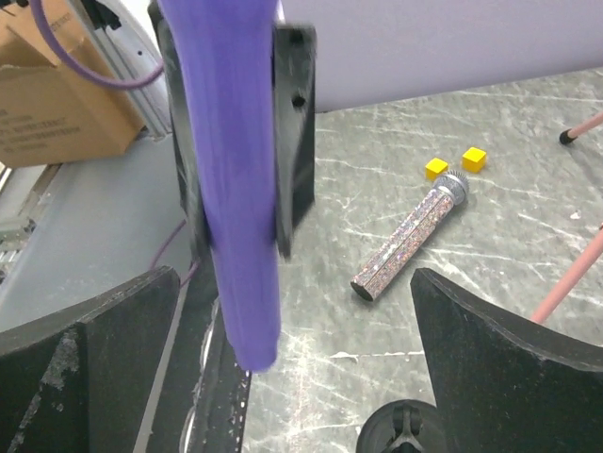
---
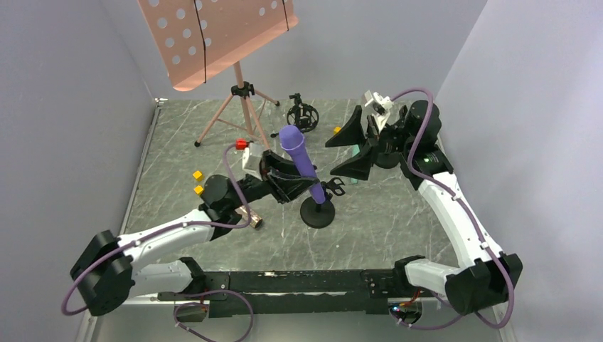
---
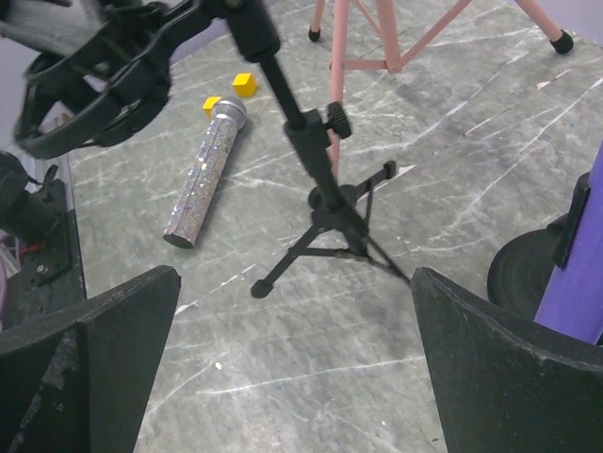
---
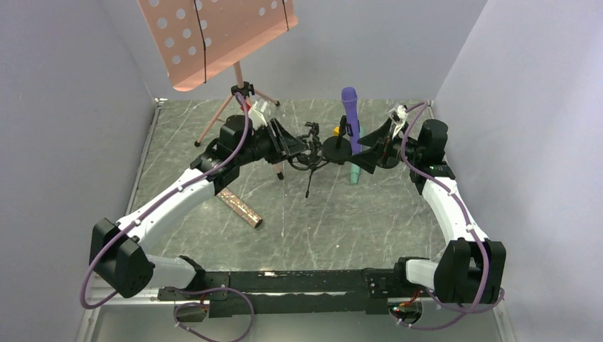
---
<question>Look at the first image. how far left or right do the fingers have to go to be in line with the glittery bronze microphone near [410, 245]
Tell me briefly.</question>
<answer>Maybe 141 mm right.</answer>
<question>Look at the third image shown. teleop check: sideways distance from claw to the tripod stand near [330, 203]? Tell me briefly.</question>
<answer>20 mm right or so.</answer>
